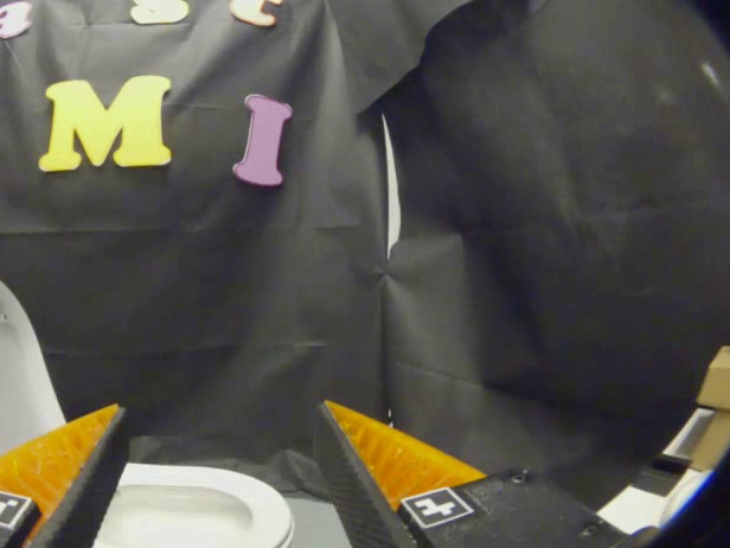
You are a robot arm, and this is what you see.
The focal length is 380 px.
What's the depth of the toilet near (x=170, y=529) in this frame?
Answer:
0.45 metres
How far away from the viewer does the spot at pixel (x=238, y=344) sit?
Answer:
1.14 metres
dist the toilet near (x=170, y=529) to the spot at pixel (x=276, y=435)?
Answer:
0.73 metres
Who's farther from the camera here, the spot at pixel (x=422, y=68) or the spot at pixel (x=276, y=435)?
Answer:
the spot at pixel (x=276, y=435)
whats closer to the camera the spot at pixel (x=234, y=376) or the spot at pixel (x=125, y=90)
Answer:
the spot at pixel (x=125, y=90)
depth of the spot at pixel (x=102, y=133)
Answer:
0.82 metres
Find the real distance, not the image one, between the spot at pixel (x=422, y=68) and the spot at pixel (x=238, y=344).
Answer:
1.07 metres
Let me know whether the spot at pixel (x=115, y=305) is farther from the camera than 0.6 metres. Yes or no?
Answer:
yes
